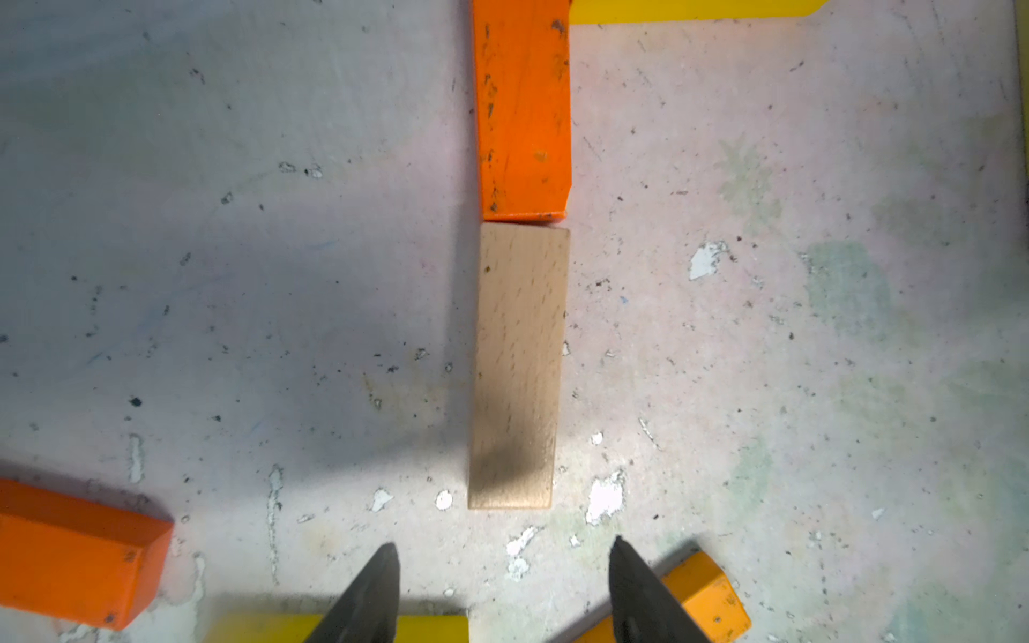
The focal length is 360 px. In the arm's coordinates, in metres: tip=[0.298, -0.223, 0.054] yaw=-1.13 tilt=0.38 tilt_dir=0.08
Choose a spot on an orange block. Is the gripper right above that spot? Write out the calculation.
Orange block: pixel (520, 32)
Where the gripper would land: (493, 495)
Offset right in the picture ≈ 0.009 m
Offset up in the picture ≈ 0.131 m
Picture right, in the arm's axes = (cos(yaw), sin(yaw)) = (cos(-1.13), sin(-1.13)) = (0.427, -0.904)
Picture up, in the arm's axes = (-sin(yaw), cos(yaw)) = (0.904, 0.427)
Move = offset right · picture right + offset up · picture up = 0.009 · (0.427, -0.904) + 0.131 · (0.904, 0.427) = (0.122, 0.048) m
Goal = tip + move = (0.298, -0.223) + (0.122, 0.048) = (0.420, -0.175) m
Distance to move = √(0.122² + 0.048²) = 0.131 m
Lined up (within 0.02 m)? 0.131 ≥ 0.02, so no
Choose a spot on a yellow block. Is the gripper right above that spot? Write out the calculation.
Yellow block: pixel (698, 585)
Where the gripper would land: (493, 495)
Offset right in the picture ≈ 0.081 m
Offset up in the picture ≈ -0.044 m
Picture right, in the arm's axes = (cos(yaw), sin(yaw)) = (cos(-1.13), sin(-1.13)) = (0.427, -0.904)
Picture up, in the arm's axes = (-sin(yaw), cos(yaw)) = (0.904, 0.427)
Move = offset right · picture right + offset up · picture up = 0.081 · (0.427, -0.904) + (-0.044) · (0.904, 0.427) = (-0.005, -0.092) m
Goal = tip + move = (0.298, -0.223) + (-0.005, -0.092) = (0.293, -0.315) m
Distance to move = √((-0.005)² + (-0.092)²) = 0.092 m
Lined up (within 0.02 m)? 0.092 ≥ 0.02, so no
